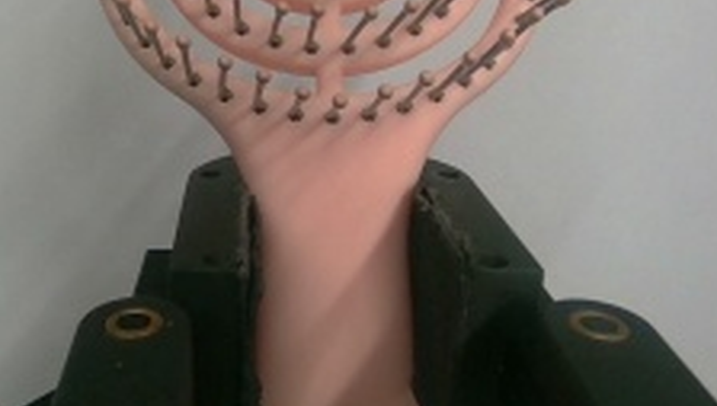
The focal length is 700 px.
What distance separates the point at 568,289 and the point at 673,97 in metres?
0.064

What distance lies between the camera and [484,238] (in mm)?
82

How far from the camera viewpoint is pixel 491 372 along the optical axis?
7.8 centimetres

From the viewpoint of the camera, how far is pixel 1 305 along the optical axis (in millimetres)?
161

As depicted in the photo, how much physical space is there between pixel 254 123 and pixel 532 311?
3.9 centimetres

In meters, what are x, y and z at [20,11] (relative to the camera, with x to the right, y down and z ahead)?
(-0.097, -0.055, 0.187)

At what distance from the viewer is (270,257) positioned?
0.292ft

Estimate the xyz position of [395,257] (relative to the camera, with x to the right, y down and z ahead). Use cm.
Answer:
(0.4, 0.7, 9.2)

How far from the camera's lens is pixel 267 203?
89 millimetres

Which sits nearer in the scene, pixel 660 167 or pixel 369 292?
pixel 369 292

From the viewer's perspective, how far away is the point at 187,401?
60mm

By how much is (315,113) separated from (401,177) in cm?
1.4

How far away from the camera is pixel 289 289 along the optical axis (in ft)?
0.290

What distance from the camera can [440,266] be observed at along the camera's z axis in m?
0.084

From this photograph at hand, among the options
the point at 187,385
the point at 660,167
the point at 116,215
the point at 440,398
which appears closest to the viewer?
the point at 187,385

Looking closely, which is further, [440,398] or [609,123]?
[609,123]

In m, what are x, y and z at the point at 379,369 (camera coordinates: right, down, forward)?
(0.002, 0.021, 0.089)

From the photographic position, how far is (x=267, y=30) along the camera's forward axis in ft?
0.276

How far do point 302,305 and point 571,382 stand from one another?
34 mm

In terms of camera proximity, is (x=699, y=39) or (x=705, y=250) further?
(x=699, y=39)

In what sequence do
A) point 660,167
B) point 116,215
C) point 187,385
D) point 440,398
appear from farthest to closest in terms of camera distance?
point 660,167 → point 116,215 → point 440,398 → point 187,385
